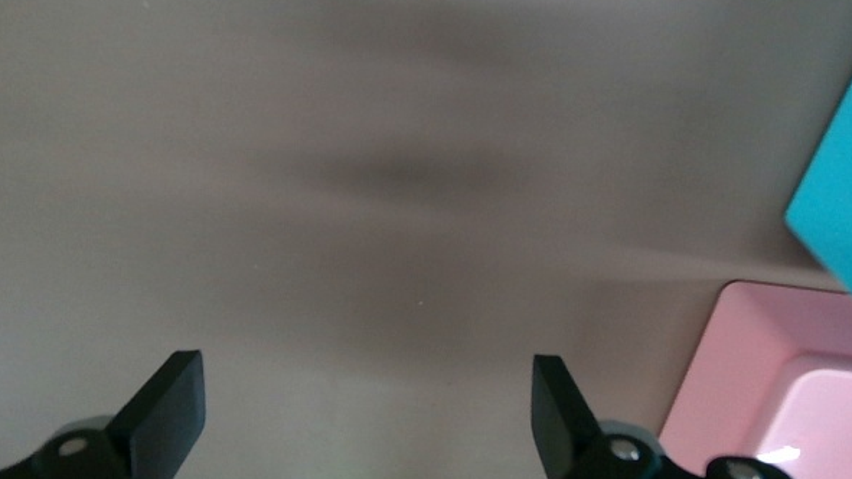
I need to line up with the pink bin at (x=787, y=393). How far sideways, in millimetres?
235 mm to the right

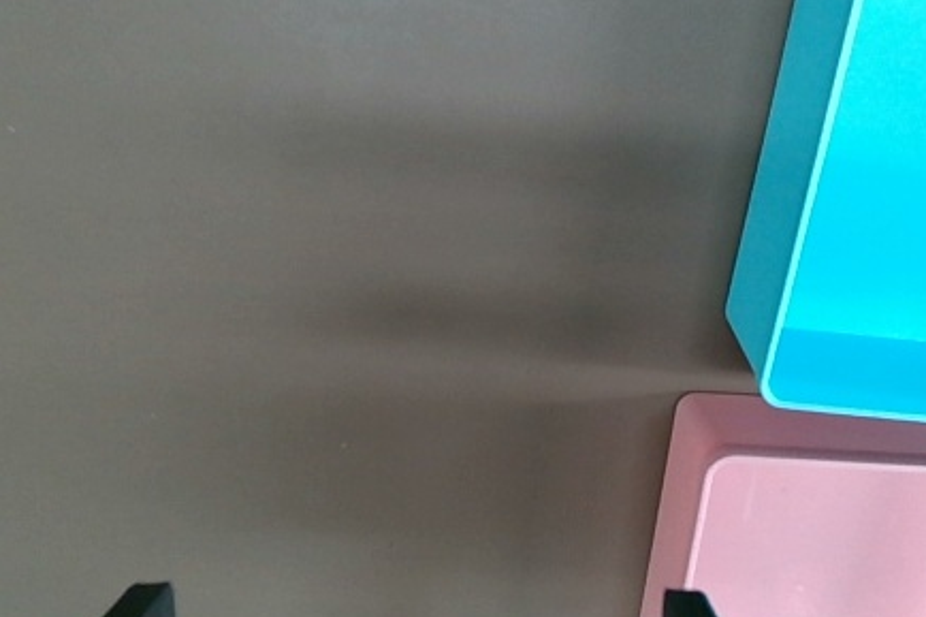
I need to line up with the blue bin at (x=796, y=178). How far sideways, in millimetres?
176 mm to the right

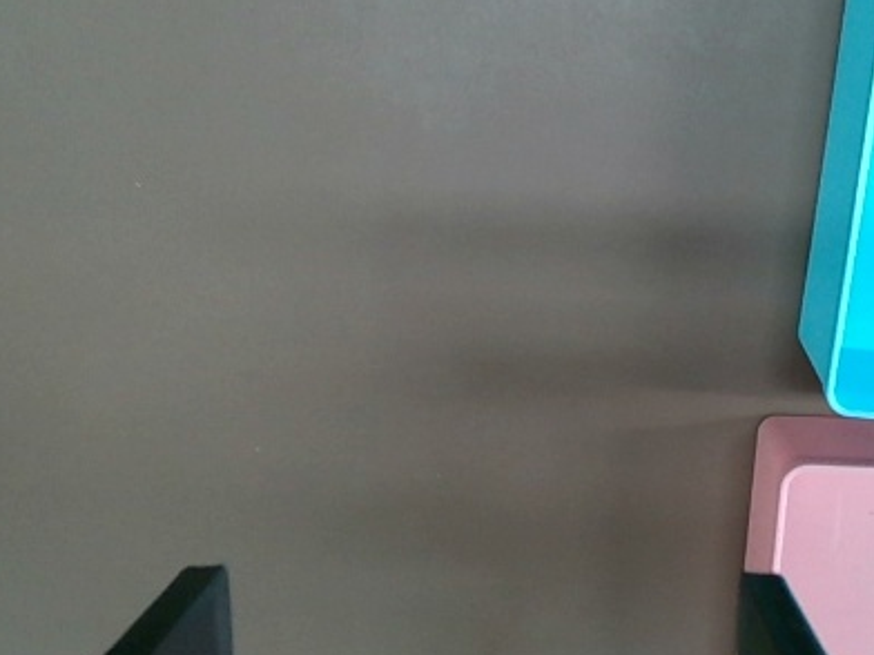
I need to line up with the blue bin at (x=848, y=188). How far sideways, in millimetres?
180 mm to the right

